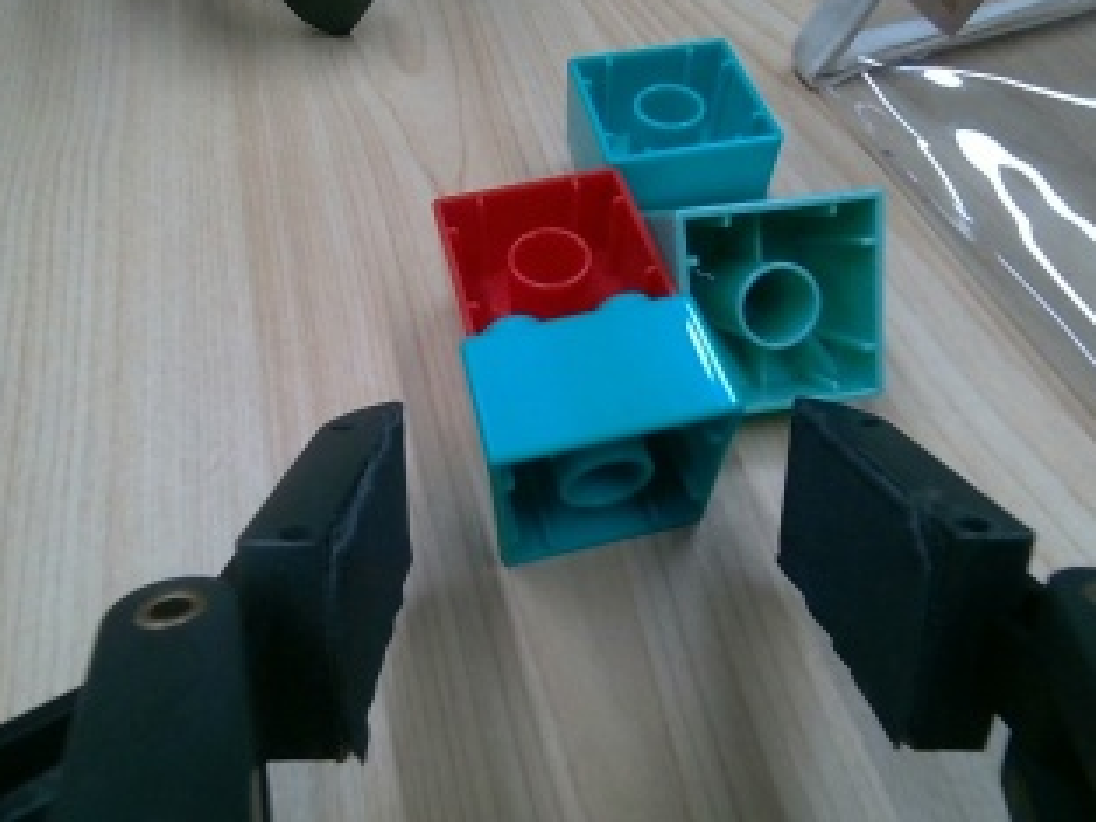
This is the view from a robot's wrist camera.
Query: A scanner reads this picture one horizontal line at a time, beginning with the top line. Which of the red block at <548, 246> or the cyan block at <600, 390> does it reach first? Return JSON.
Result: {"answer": "the red block"}
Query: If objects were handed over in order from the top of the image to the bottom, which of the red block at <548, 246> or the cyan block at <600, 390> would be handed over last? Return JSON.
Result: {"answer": "the cyan block"}
